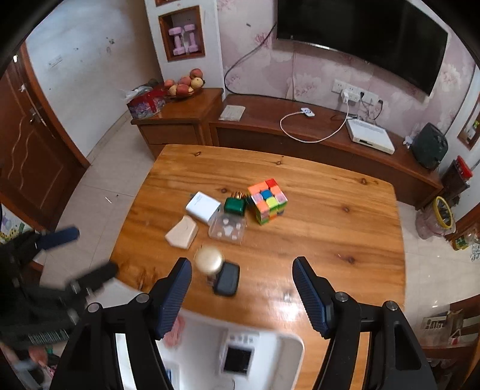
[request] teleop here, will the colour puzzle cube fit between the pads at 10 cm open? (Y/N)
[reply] Y
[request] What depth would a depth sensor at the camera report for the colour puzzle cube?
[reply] Depth: 30.9 cm.
